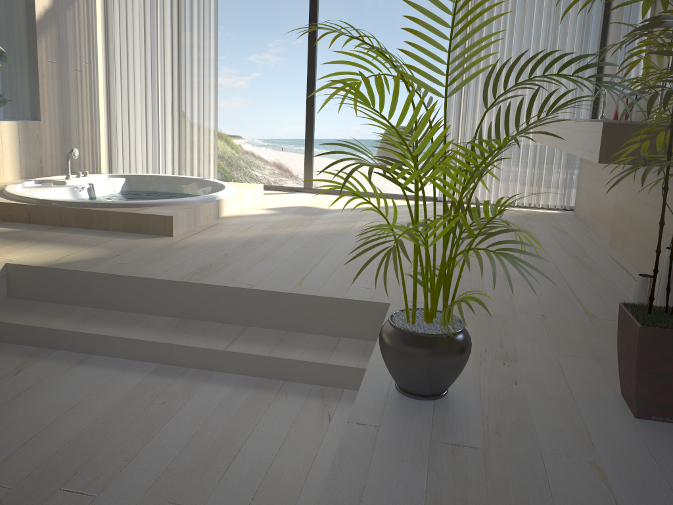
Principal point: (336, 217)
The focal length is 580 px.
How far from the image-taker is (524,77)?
4.84 meters

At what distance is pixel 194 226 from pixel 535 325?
89.6 inches

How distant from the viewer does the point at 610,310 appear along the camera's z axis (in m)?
2.44

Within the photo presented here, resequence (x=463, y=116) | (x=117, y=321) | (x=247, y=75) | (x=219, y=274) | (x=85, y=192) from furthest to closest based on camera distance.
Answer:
(x=247, y=75)
(x=463, y=116)
(x=85, y=192)
(x=219, y=274)
(x=117, y=321)

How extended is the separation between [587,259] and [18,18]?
453cm

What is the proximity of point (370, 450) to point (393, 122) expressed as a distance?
47.3ft

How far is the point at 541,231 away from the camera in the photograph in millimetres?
4085

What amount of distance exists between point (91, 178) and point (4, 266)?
215cm

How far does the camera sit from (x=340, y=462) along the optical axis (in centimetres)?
131

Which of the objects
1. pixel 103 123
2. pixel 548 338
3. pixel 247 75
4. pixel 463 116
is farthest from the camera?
pixel 247 75

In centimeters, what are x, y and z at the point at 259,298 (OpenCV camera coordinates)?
(-33, 35, 252)

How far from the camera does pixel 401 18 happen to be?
14.9 m

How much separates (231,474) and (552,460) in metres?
0.88

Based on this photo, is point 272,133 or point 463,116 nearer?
point 463,116

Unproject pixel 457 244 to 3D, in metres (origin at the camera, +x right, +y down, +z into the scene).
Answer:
(0.33, 0.07, 1.57)

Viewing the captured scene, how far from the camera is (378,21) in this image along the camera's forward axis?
1497 centimetres

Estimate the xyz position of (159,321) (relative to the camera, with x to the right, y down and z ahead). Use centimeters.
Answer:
(-78, 46, 256)

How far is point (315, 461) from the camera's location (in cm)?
175

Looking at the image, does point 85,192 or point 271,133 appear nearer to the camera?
point 85,192

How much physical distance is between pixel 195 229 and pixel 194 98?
2.19 m

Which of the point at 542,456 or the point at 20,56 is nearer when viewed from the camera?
the point at 542,456

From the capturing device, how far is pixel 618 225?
354cm

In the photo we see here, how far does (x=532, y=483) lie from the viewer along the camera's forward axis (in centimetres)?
126
